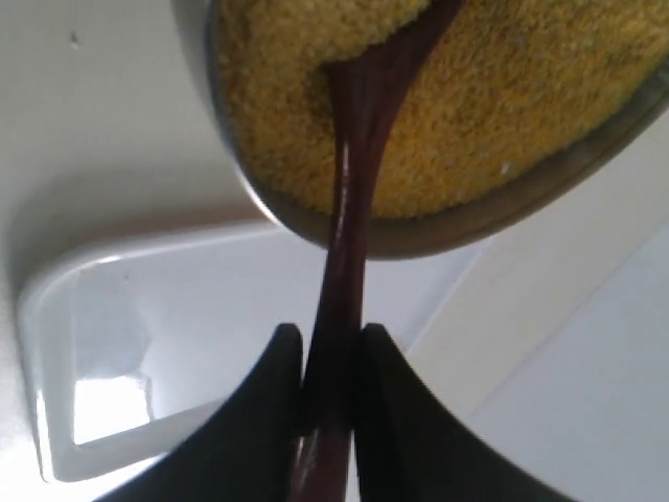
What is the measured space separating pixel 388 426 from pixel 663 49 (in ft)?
0.442

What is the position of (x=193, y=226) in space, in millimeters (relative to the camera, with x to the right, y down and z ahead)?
(-55, -1, 205)

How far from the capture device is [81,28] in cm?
13.5

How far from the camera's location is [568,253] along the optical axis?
475mm

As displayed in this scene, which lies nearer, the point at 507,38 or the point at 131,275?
the point at 507,38

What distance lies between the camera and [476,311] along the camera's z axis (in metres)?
0.459

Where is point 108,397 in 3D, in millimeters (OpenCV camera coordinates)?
(-113, 84, 261)

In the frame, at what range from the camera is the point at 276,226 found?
0.226m

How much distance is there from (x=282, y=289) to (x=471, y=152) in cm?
15.4

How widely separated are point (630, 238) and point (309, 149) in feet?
1.743

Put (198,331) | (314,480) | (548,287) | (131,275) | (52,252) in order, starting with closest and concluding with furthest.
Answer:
(314,480) → (52,252) → (131,275) → (198,331) → (548,287)

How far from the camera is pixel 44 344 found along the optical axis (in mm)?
211

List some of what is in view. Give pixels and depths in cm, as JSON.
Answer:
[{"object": "millet", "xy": [491, 94], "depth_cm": 13.6}, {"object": "white tray", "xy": [189, 303], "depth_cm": 24.1}, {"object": "metal bowl", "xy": [418, 235], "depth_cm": 14.6}, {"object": "wooden spoon", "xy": [350, 188], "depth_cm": 10.2}]

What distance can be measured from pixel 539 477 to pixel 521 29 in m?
0.755

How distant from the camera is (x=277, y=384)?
8.9 cm

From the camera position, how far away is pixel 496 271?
1.361 feet

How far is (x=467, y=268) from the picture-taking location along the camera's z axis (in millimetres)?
379

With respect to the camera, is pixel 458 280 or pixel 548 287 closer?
pixel 458 280
